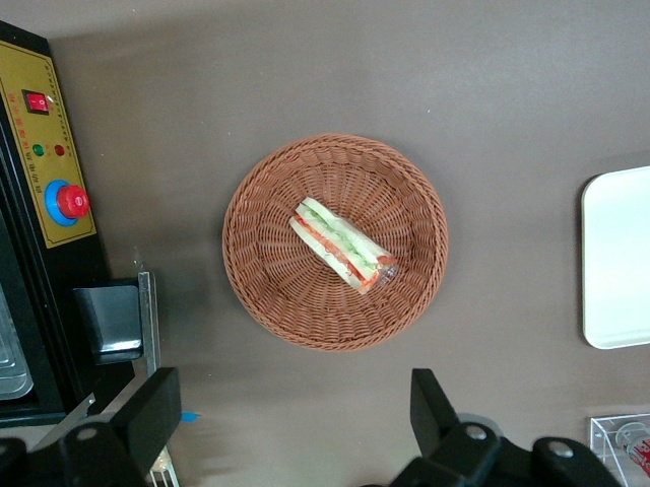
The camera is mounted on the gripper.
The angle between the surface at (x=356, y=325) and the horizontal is 55 degrees.
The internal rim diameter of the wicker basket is 27.5cm.
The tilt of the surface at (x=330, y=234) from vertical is 49 degrees.
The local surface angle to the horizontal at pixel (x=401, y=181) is 64 degrees.
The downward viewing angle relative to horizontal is 75 degrees.
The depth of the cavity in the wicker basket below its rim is 4.4cm.
